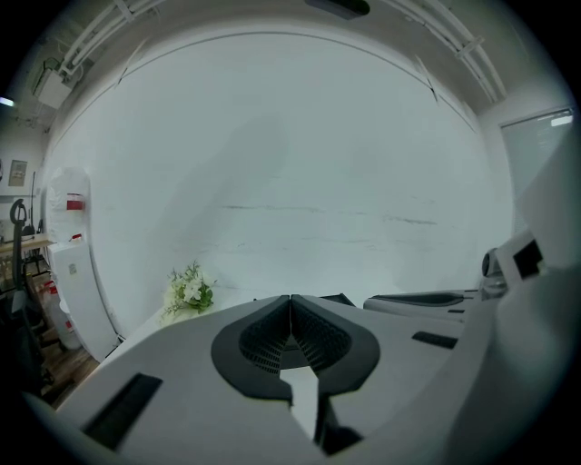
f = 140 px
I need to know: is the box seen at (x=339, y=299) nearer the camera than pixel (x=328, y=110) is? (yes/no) Yes.
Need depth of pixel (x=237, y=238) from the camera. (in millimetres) 441
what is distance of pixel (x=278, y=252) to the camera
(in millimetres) 456
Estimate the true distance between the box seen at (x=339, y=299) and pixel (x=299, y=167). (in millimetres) 415
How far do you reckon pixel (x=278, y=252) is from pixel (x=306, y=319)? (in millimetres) 375
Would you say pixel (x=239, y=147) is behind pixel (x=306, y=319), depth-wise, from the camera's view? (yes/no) Yes.
